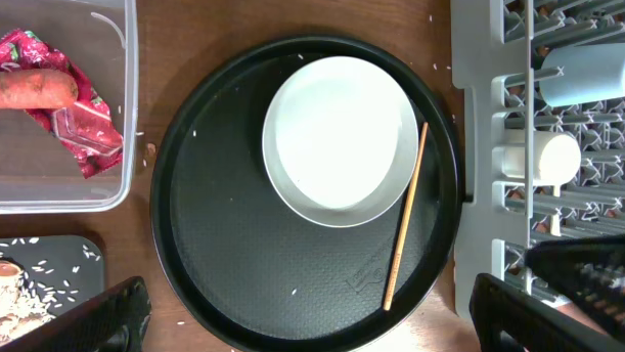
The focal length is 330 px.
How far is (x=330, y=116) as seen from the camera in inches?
14.76

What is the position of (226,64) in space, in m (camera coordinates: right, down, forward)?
(-0.083, -0.107, 0.319)

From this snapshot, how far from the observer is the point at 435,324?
17.83 inches

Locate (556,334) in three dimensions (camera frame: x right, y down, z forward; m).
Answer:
(0.047, 0.030, 0.063)

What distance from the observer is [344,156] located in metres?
0.38

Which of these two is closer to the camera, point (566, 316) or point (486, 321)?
point (566, 316)

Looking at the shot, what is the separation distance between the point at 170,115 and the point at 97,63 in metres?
0.07

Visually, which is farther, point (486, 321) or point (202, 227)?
point (202, 227)

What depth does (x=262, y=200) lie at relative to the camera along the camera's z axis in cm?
35.9

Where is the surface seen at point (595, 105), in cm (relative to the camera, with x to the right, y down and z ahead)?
(41.4, -10.2, 48.0)

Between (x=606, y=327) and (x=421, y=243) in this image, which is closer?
(x=606, y=327)

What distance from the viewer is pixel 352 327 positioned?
15.93 inches

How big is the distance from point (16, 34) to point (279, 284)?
1.084ft

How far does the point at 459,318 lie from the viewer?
46.6cm

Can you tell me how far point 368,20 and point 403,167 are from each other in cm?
17.7

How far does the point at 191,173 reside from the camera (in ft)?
1.09

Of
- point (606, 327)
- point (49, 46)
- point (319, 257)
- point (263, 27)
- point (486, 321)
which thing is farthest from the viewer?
point (319, 257)

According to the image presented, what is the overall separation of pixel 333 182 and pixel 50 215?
0.28m

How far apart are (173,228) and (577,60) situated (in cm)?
49.8

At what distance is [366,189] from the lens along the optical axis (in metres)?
0.40

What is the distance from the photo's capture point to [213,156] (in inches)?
13.35

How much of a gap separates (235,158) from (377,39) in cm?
21.9

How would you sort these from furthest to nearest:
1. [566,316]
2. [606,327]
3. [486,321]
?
[606,327]
[486,321]
[566,316]
